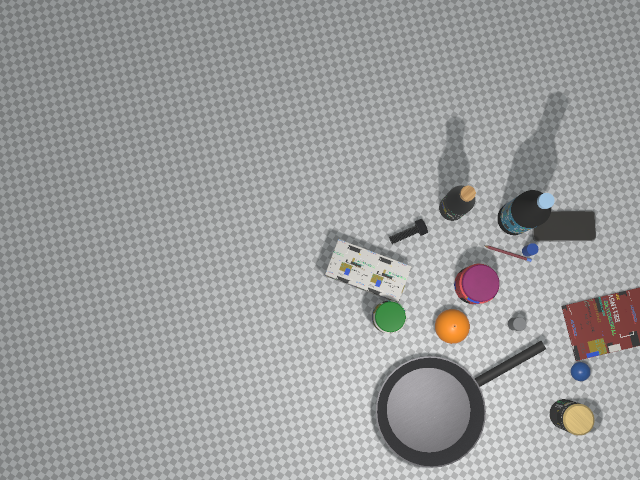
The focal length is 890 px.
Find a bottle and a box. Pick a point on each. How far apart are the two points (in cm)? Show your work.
Bottle: at (457, 202), depth: about 185.1 cm
Box: at (368, 271), depth: about 195.1 cm
Gap in the image plane: about 23.3 cm
Depth gap = 195.1 - 185.1 = 10.0 cm
Distance = sqrt(gap in the image plane^2 + depth gap^2) = sqrt(23.3^2 + 10.0^2) = 25.4 cm
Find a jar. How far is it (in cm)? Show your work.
Position in the image: (388, 317)
Edge pixels: (371, 317), (405, 317)
Apparent size = 405 - 371 = 34 px
Real size: about 7.2 cm
Distance from the camera = focal length * real size / apparent size = 890 * 7.2 / 34 = 188.5 cm
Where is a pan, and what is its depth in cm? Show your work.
Position in the image: (436, 408)
Edge pixels: (415, 358), (485, 410)
Apparent size = sqrt((485 - 415)^2 + (410 - 358)^2) = 87 px
Real size: about 19.1 cm
Distance from the camera = focal length * real size / apparent size = 890 * 19.1 / 87 = 195.4 cm
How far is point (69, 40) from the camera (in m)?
2.066
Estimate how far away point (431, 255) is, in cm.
201.3
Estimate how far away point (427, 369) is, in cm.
198.5
